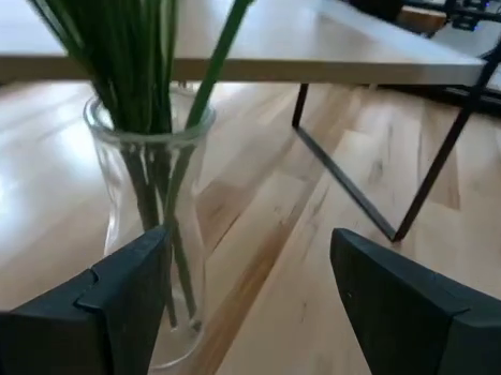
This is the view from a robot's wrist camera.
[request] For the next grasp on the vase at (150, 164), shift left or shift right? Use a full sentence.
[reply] For alignment with the vase at (150, 164), the direction of travel is left.
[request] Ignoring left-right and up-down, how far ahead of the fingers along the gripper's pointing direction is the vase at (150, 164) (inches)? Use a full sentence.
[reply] The gripper's remaining advance to be level with the vase at (150, 164) is 1.2 in.
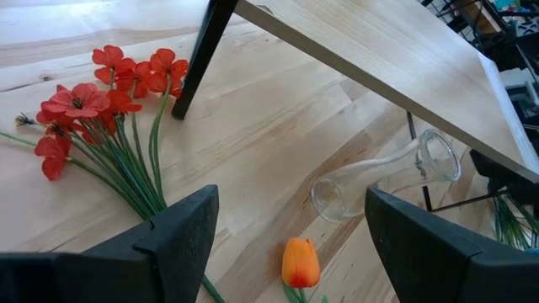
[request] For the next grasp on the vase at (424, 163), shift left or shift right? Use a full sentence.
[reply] For alignment with the vase, the direction of travel is right.
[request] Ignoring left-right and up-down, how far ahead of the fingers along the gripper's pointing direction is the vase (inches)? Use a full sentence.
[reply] The gripper's remaining advance to be level with the vase is 4.8 in.
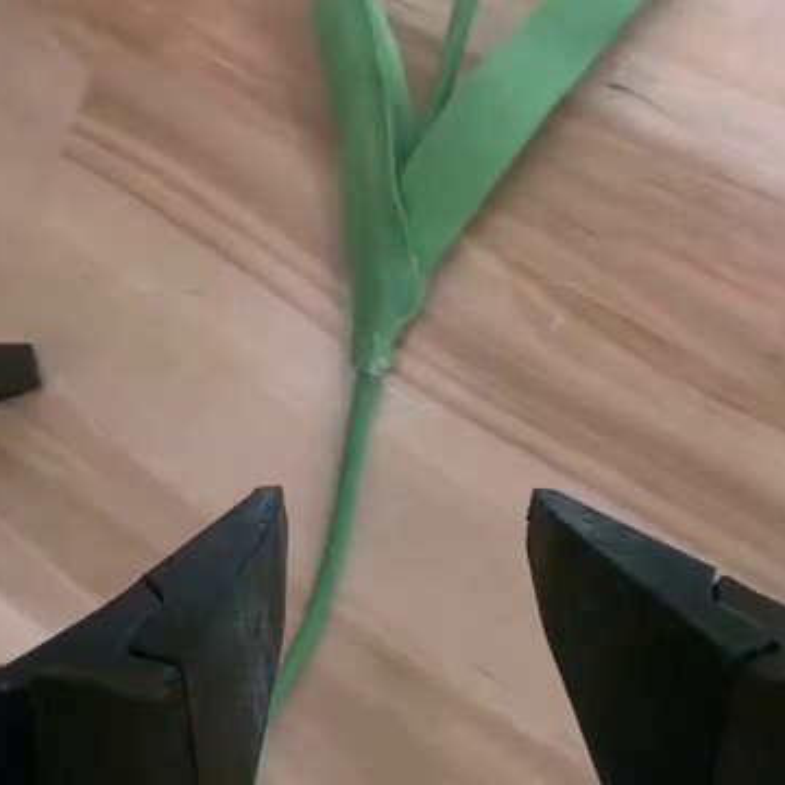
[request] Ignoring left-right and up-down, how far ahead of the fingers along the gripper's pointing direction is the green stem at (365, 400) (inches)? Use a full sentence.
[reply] The gripper's remaining advance to be level with the green stem at (365, 400) is 1.7 in.
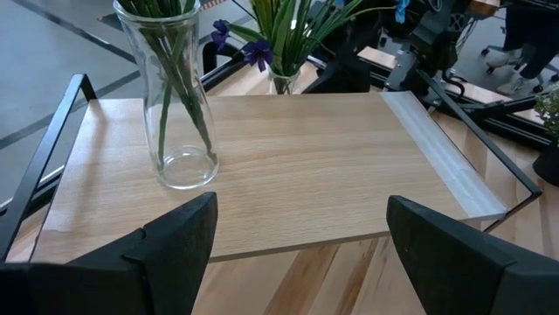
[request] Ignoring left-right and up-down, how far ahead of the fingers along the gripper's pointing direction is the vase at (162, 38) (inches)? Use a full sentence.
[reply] The gripper's remaining advance to be level with the vase at (162, 38) is 3.0 in.
